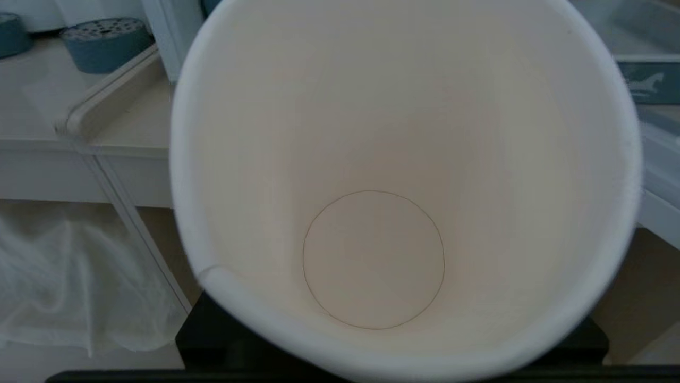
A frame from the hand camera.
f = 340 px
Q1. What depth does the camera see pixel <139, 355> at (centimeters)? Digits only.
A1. 79

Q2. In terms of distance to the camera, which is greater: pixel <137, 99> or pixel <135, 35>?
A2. pixel <135, 35>

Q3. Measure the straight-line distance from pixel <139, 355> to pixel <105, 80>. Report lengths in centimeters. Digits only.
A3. 65

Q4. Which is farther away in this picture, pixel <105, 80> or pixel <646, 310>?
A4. pixel <646, 310>

